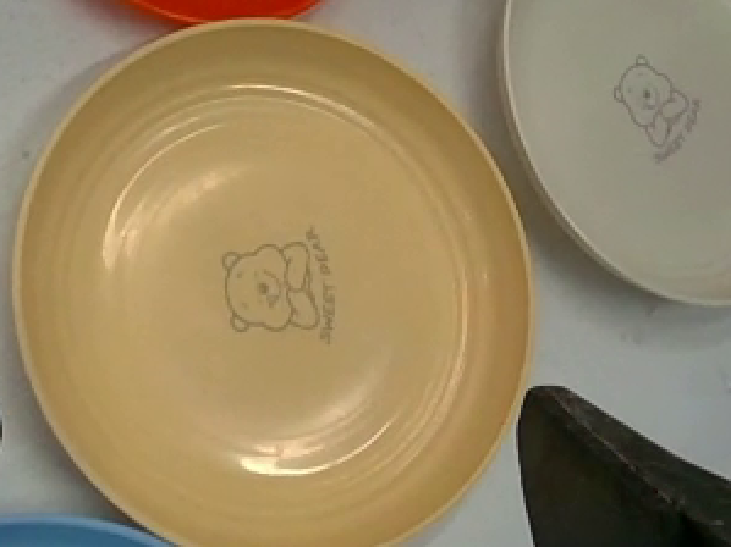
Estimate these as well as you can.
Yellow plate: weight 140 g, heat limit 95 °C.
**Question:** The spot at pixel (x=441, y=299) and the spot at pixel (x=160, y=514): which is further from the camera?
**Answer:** the spot at pixel (x=441, y=299)

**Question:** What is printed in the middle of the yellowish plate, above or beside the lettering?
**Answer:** A bear drawing

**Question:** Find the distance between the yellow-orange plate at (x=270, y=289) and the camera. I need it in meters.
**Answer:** 0.359 metres

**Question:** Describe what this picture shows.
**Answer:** Round plates in several colours lie on a pale surface, two of them printed with a bear drawing, with a dark gripper part at the lower right.

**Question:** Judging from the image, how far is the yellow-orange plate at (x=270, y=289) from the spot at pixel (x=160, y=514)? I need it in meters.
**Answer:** 0.093 metres

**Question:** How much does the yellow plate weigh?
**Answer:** 140 g

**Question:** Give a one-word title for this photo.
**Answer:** Plates

